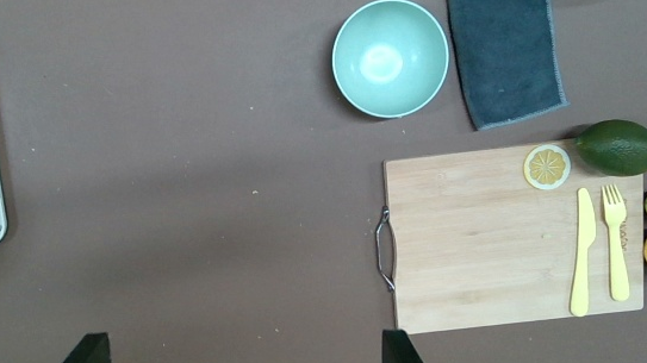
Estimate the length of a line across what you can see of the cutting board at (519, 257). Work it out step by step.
Real span ≈ 23.6 cm
Edges: (508, 147), (526, 320)
Apparent span = √((526 − 508)² + (320 − 147)²) = 174 px
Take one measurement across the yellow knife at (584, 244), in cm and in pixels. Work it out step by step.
Real span ≈ 16.9 cm
Edges: (579, 316), (588, 191)
Apparent span = √((588 − 579)² + (316 − 191)²) = 125 px
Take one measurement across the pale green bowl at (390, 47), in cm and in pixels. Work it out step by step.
Real span ≈ 13.3 cm
Edges: (333, 58), (448, 58)
Apparent span = 448 − 333 = 115 px
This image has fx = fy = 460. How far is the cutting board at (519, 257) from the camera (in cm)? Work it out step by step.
Distance = focal length × real span / apparent span = 460 × 23.6 / 174 = 62.4 cm
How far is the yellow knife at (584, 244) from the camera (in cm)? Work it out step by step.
Distance = focal length × real span / apparent span = 460 × 16.9 / 125 = 62.2 cm
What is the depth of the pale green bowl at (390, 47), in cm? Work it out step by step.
Distance = focal length × real span / apparent span = 460 × 13.3 / 115 = 53.2 cm
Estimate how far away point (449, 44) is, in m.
0.572
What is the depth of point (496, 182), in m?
0.589
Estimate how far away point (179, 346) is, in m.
0.628
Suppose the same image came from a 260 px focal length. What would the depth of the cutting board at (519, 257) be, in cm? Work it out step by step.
Distance = focal length × real span / apparent span = 260 × 23.6 / 174 = 35.3 cm
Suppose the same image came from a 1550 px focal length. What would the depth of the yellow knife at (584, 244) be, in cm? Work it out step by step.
Distance = focal length × real span / apparent span = 1550 × 16.9 / 125 = 209.6 cm
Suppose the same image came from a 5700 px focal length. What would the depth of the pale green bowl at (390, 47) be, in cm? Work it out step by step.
Distance = focal length × real span / apparent span = 5700 × 13.3 / 115 = 659.2 cm
